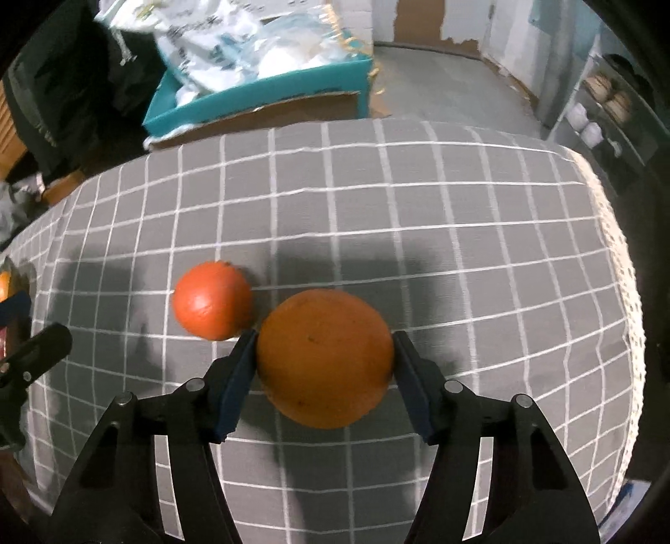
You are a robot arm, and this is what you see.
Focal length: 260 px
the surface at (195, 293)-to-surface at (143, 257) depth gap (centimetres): 5
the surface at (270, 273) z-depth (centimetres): 16
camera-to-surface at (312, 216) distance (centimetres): 17
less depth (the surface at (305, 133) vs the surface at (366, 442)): surface at (366, 442)
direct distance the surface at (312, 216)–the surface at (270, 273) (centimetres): 5
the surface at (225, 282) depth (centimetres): 12
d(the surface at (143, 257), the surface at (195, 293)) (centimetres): 10
